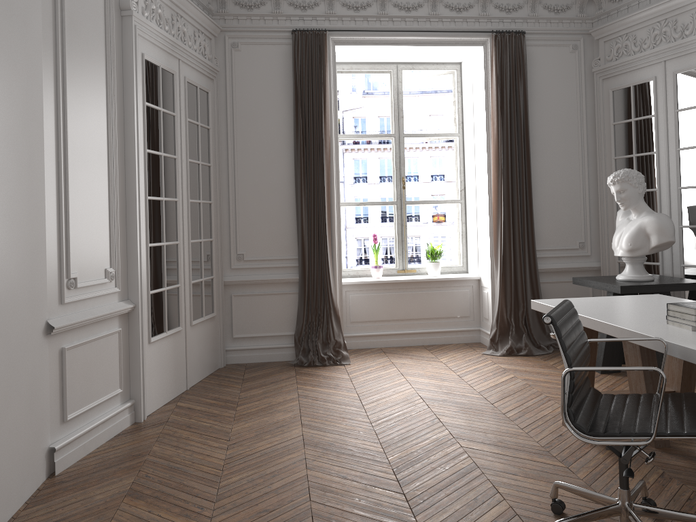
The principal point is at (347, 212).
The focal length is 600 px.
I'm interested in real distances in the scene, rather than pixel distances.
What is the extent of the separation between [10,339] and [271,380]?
2518mm

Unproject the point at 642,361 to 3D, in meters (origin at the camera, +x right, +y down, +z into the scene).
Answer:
(1.67, 0.85, 3.41)

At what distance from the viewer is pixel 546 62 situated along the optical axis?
606cm

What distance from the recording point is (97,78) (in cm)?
374

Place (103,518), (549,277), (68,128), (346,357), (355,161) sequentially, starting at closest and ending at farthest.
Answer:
(103,518), (68,128), (346,357), (549,277), (355,161)

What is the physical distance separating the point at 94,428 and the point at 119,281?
90 centimetres

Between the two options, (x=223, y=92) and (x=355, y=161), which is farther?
(x=355, y=161)

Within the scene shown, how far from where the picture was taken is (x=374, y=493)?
285cm

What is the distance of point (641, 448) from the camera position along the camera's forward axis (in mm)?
2143

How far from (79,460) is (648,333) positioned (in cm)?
306

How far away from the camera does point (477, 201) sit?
6277 mm

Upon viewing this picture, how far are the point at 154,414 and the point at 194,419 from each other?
0.35m

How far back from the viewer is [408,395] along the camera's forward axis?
443 centimetres

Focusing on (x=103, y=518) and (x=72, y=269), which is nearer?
(x=103, y=518)

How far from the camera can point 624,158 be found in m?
5.71

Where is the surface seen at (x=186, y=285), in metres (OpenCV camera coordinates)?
(-1.29, 0.58, 4.78)

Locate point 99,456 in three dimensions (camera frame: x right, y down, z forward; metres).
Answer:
(-1.42, 1.39, 3.42)

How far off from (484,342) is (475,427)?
247 cm

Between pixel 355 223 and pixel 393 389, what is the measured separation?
4910 millimetres

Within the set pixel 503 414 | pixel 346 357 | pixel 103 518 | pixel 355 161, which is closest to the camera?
pixel 103 518

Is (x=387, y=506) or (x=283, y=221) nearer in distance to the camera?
(x=387, y=506)

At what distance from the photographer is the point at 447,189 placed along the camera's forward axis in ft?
31.0

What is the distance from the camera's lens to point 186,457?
3375 millimetres
